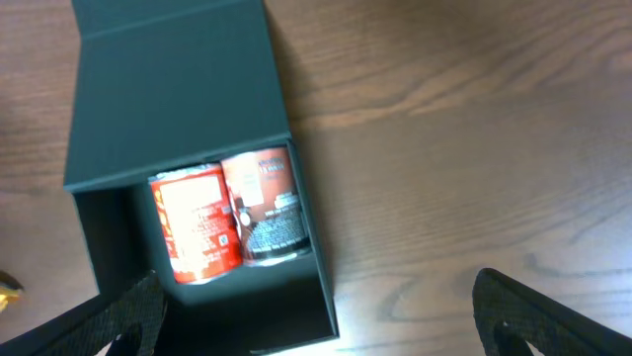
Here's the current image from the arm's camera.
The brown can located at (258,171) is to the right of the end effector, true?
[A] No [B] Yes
[A]
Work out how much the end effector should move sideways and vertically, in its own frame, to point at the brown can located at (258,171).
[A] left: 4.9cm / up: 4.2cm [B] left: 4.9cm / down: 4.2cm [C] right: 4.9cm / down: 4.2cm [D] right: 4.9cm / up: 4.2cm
[B]
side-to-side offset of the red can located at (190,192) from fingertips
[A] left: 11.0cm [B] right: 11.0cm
[A]
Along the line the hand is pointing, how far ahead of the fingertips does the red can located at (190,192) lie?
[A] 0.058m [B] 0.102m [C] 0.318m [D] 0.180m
[D]
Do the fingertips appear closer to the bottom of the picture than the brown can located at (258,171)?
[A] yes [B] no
[A]
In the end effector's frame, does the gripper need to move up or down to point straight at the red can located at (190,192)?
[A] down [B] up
[A]
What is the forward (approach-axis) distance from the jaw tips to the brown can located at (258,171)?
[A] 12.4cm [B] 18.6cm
[B]
